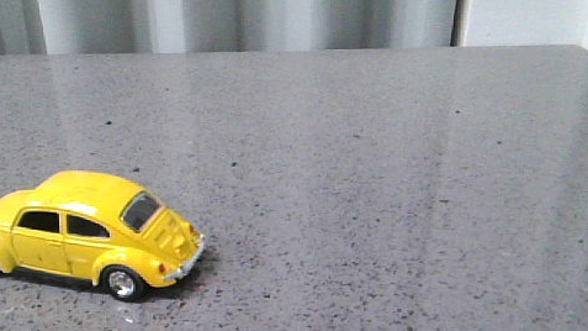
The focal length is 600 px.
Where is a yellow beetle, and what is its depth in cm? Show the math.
Position in the image: (96, 227)
Endpoints: (74, 277), (92, 171)
Apparent size = √((92 - 74)² + (277 - 171)²) = 108 px
True size ≈ 4.7 cm
Depth = focal length · true size / apparent size = 600 · 4.7 / 108 = 26.1 cm
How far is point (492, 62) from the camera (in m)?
0.550
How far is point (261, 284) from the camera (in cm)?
26.1
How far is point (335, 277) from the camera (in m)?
0.263
